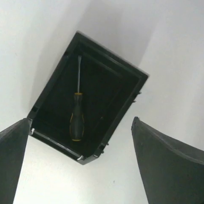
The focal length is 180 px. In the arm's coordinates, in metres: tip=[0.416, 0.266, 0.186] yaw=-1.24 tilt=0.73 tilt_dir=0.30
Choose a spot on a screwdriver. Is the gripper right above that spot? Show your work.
Screwdriver: pixel (77, 102)
Where the gripper would land: (78, 97)
Offset right in the picture ≈ -0.003 m
Offset up in the picture ≈ -0.009 m
Picture right, in the arm's axes = (cos(yaw), sin(yaw)) = (cos(-1.24), sin(-1.24)) = (0.325, -0.946)
Picture up, in the arm's axes = (-sin(yaw), cos(yaw)) = (0.946, 0.325)
Move = offset right * picture right + offset up * picture up = -0.003 * (0.325, -0.946) + (-0.009) * (0.946, 0.325) = (-0.009, 0.000) m
Goal = tip + move = (0.416, 0.266) + (-0.009, 0.000) = (0.407, 0.266) m
Length of the move = sqrt((-0.009)^2 + 0.000^2) = 0.009 m
Lined up (within 0.02 m)? 0.009 < 0.02, so yes
